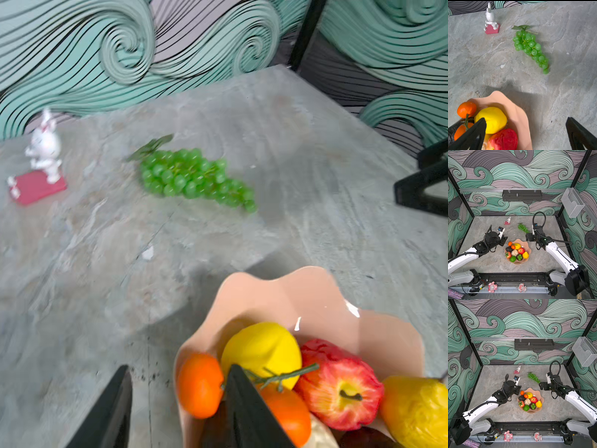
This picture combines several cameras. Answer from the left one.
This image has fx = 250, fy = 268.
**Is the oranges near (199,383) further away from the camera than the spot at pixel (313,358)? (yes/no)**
no

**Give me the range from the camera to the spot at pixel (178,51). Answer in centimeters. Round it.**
53 centimeters

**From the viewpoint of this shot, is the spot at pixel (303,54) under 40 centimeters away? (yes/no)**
no

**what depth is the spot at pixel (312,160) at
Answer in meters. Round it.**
0.51 meters

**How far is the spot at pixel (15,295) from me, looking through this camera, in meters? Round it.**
0.26 meters

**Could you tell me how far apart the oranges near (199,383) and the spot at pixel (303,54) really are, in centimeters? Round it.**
80 centimeters

